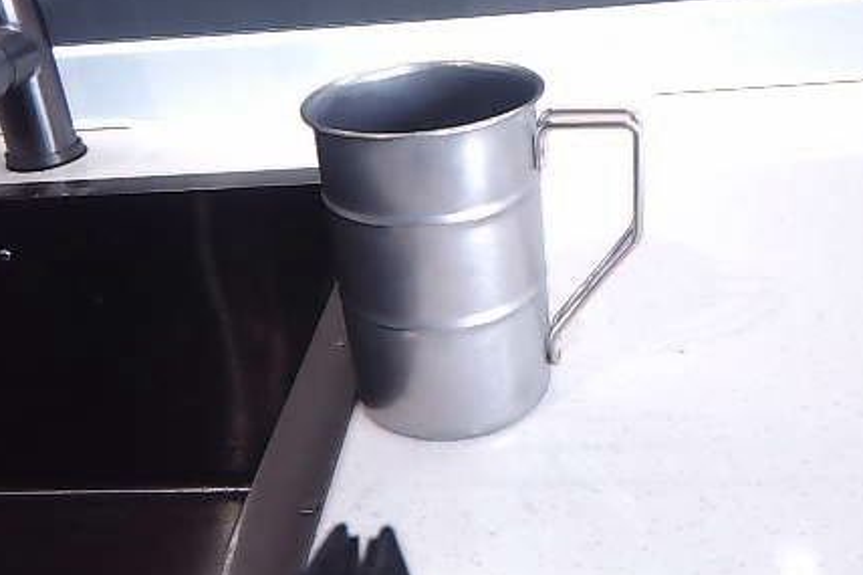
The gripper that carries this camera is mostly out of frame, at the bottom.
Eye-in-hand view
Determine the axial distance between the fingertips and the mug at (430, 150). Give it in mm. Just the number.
145
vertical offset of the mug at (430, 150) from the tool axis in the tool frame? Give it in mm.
down by 27
